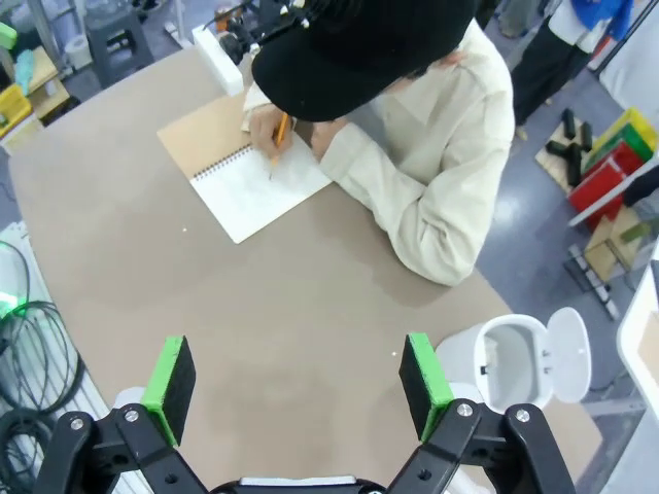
Taking 100 centimetres as the threshold, is pixel <511, 33> beyond it from the camera? Yes
I'd like to know which is nearer the camera: pixel <561, 176> or pixel <409, 447>. Pixel <409, 447>
If I'm looking through this camera, how far away is pixel <315, 266>? A rough figure will do. Roughly 57 centimetres
what is distance of pixel <400, 254> to the camera
A rough figure will do. Roughly 57 centimetres
What's nearer the camera in this picture, pixel <522, 248> or pixel <392, 101>? Pixel <392, 101>
Distance of pixel <511, 33> relative to pixel <315, 266>? A rough figure will do. Roughly 302 centimetres
